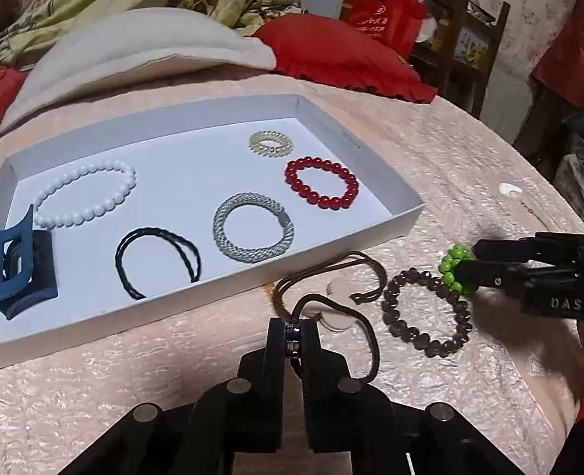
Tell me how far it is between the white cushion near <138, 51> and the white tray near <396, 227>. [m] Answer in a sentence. In the real scene, the white cushion near <138, 51> and the white tray near <396, 227> are separated by 0.401 m, point to point.
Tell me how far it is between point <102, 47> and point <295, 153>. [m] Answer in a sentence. In the real scene, point <102, 47> and point <295, 153> are separated by 0.332 m, point to point.
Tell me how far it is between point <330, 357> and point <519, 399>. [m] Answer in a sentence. In the real scene, point <330, 357> and point <519, 399> are separated by 0.180 m, point to point.
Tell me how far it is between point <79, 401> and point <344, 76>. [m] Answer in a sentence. In the real scene, point <79, 401> and point <344, 76> are separated by 0.557 m, point to point.
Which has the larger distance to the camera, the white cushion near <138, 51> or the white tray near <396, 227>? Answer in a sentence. Out of the white cushion near <138, 51> and the white tray near <396, 227>, the one further from the camera is the white cushion.
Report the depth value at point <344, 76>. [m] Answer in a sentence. Point <344, 76> is at a depth of 0.473 m.
